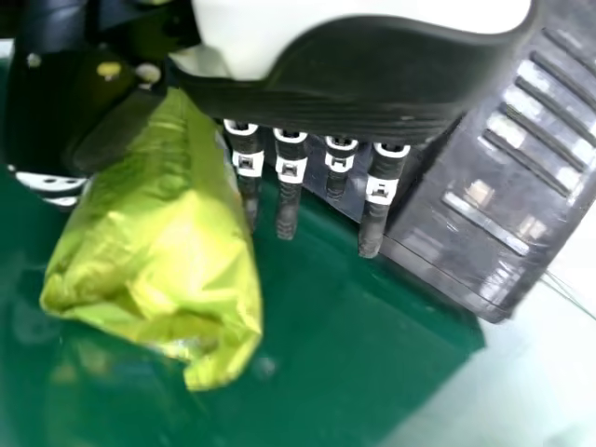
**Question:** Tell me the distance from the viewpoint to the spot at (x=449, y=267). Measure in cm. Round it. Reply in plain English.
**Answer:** In this image, the depth of the spot at (x=449, y=267) is roughly 19 centimeters.

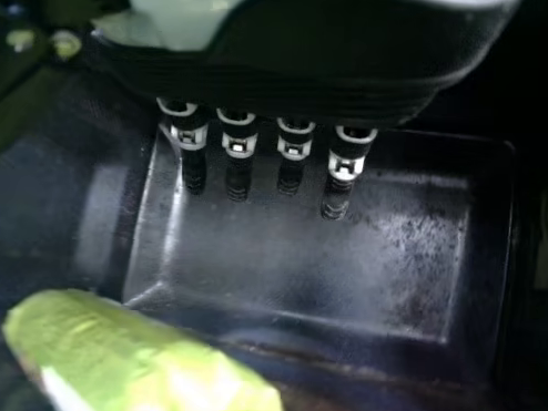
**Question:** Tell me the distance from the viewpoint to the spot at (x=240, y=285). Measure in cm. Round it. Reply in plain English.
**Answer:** In this image, the depth of the spot at (x=240, y=285) is roughly 34 centimeters.

